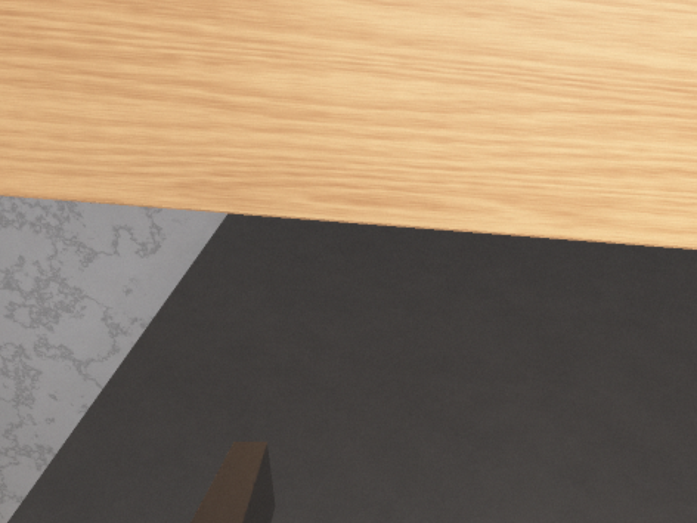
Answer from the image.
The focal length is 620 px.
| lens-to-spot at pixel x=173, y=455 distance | 66 cm |
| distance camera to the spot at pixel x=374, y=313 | 92 cm |
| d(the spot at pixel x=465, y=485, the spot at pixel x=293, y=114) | 45 cm |
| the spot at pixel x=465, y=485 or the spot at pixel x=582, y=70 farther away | the spot at pixel x=465, y=485 |
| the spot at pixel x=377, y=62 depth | 31 cm |
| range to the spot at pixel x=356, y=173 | 33 cm |
